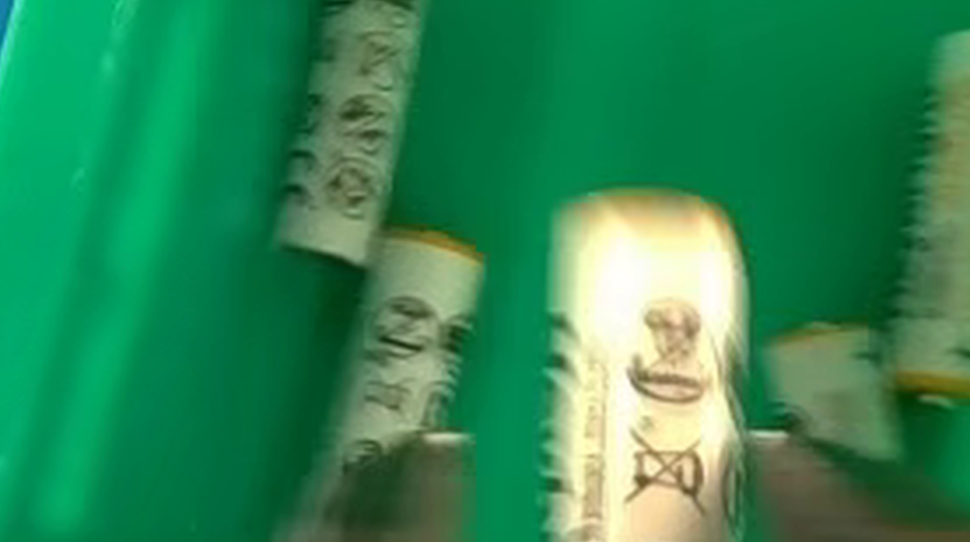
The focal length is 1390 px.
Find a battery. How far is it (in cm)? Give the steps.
Position in the image: (646, 519)
Endpoints: (551, 533), (737, 538)
Span in the image = sqrt((737 - 551)**2 + (538 - 533)**2) = 186 px
Physical span ~ 1.3 cm
Distance = focal length * physical span / span in the image = 1390 * 1.3 / 186 = 9.7 cm
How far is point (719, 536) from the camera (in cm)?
10.0
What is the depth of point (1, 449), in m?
0.113
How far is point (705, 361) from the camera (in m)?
0.103
